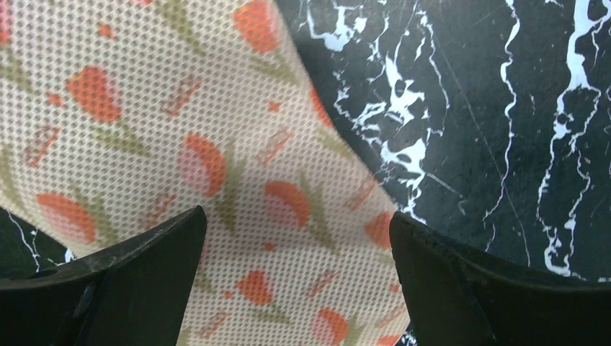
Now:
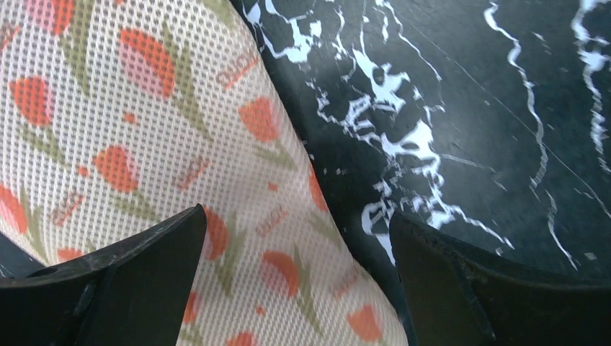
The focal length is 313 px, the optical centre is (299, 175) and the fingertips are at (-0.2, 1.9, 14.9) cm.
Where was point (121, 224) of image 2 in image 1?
[106, 160]
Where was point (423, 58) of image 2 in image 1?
[441, 84]
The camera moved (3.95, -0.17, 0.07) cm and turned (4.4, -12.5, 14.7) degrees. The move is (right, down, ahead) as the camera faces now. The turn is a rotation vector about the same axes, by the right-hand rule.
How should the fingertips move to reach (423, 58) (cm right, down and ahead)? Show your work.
In image 1: (441, 84)
Lens distortion: small
Without the rotation = (441, 84) rotated by (-4.4, 12.5, -14.7) degrees = (499, 54)
Parallax in x = 499 - 423 = 76 px
Pixels from centre = 499 - 299 = 200 px
Depth = (focal length · move right - pixels from centre · move ahead) / parallax = (313 · 3.95 - 200 · 0.07) / 76 = (1236.35 - 14) / 76 = 1222.35 / 76 = 16.1 cm
Right of the camera ≈ 6.5 cm
Down from the camera ≈ -6.2 cm
Offset = (right, down, depth) - fingertips = (6.5, -6.2, 16.1) - (-0.2, 1.9, 14.9) = (6.7, -8.1, 1.2) cm
If I closed now, would that point be between the fingertips? no
